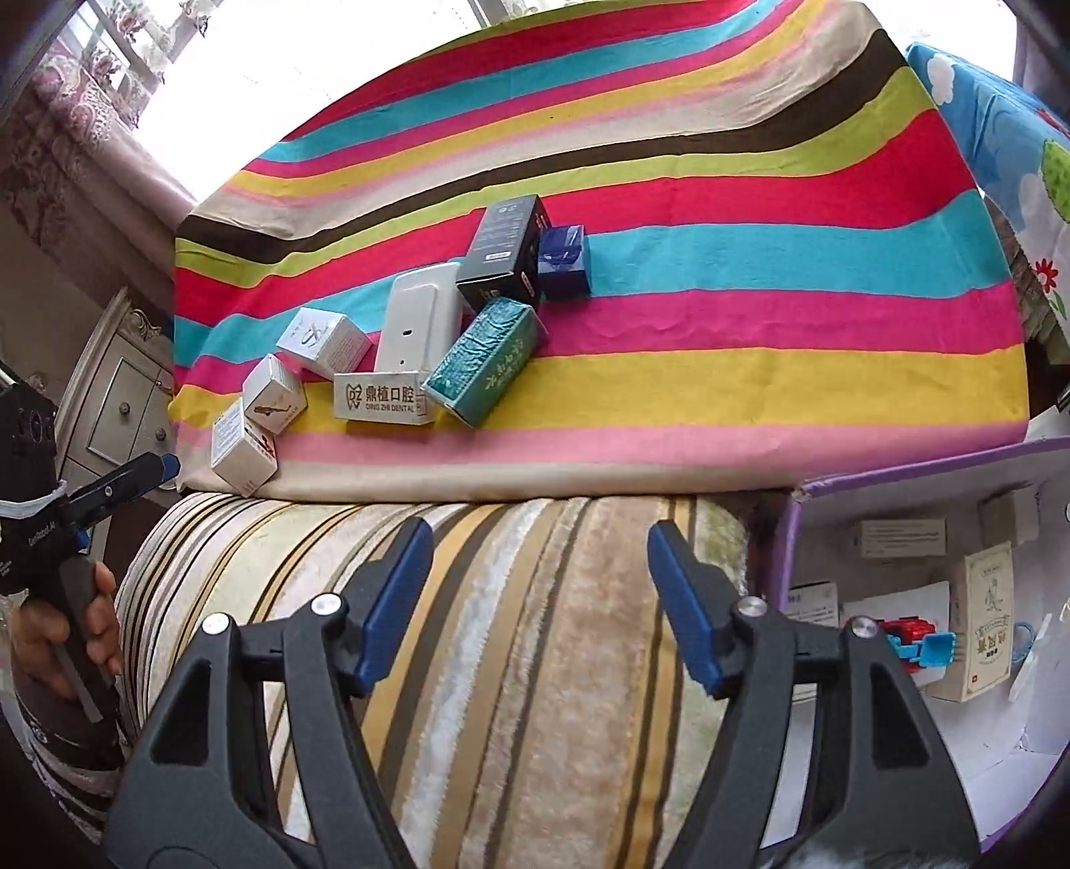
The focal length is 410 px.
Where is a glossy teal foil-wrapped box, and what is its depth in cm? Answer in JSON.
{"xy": [492, 351], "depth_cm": 20.8}
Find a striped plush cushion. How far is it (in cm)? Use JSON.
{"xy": [536, 725], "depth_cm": 9.4}
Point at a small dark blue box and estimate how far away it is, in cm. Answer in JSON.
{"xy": [562, 245], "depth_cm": 23.5}
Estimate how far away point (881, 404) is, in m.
0.15
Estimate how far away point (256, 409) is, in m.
0.26
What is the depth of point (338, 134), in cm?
48.9
